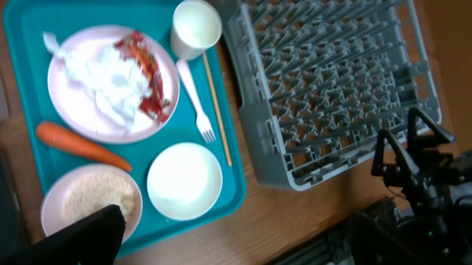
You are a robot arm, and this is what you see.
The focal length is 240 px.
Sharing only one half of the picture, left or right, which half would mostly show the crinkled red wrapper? Left
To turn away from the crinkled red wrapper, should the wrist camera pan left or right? Right
